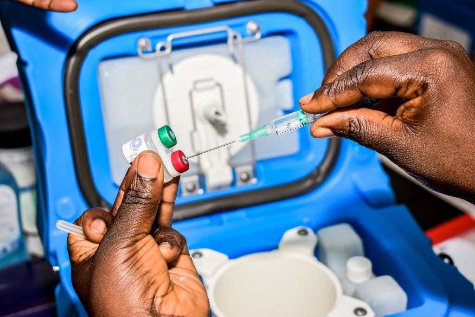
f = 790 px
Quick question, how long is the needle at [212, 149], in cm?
3.4
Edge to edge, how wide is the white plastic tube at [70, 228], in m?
0.006
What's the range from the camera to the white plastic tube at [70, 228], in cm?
45.6
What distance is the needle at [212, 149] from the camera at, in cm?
51.9
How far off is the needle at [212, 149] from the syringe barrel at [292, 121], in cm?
5.7
